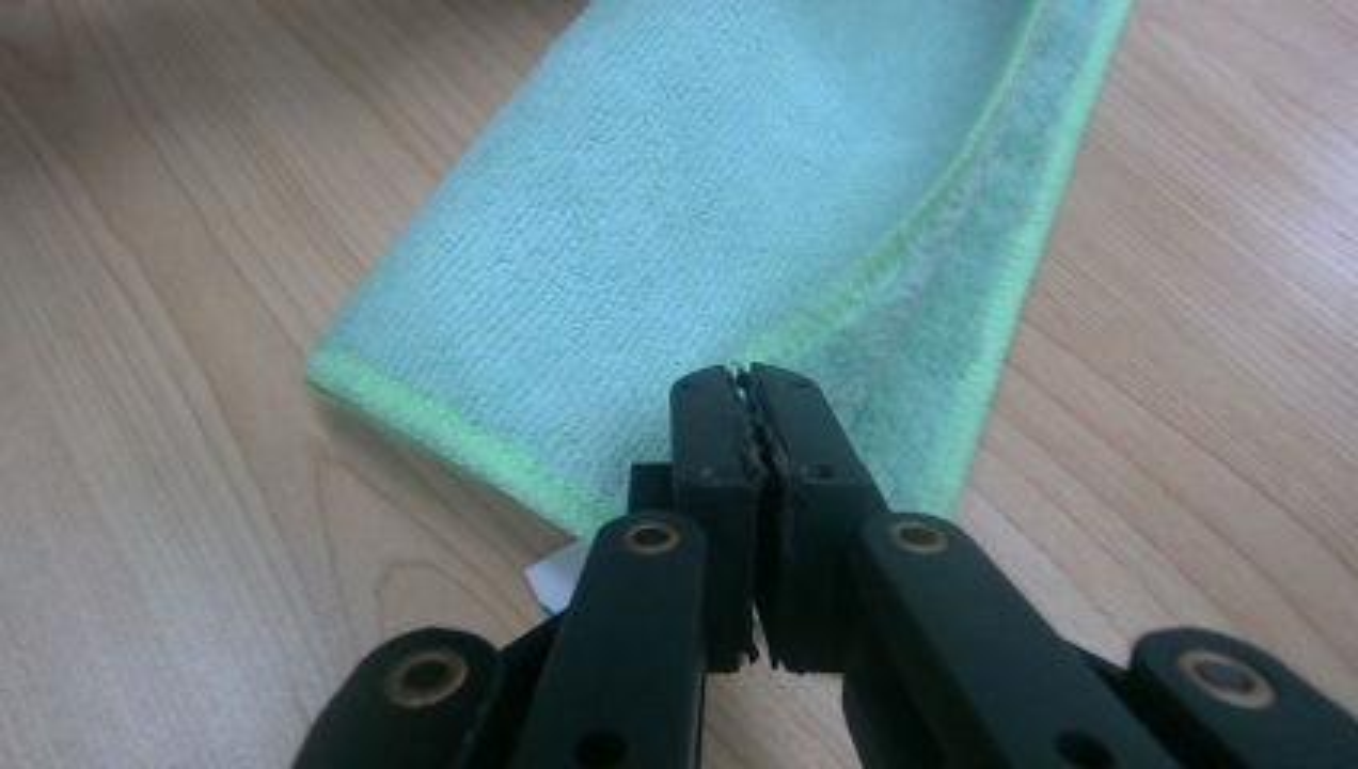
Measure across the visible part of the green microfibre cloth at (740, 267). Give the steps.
Real size ≈ 14.2 cm
Opposite edges: (379, 267), (1032, 267)
Size in pixels = 1032 - 379 = 653 px
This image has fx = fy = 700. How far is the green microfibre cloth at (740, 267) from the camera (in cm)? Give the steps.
Depth = focal length * real size / size in pixels = 700 * 14.2 / 653 = 15.2 cm
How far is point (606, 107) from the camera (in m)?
0.167
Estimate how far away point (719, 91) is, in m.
0.170
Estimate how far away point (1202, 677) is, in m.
0.055
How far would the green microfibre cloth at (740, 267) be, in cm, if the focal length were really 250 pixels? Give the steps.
Depth = focal length * real size / size in pixels = 250 * 14.2 / 653 = 5.4 cm
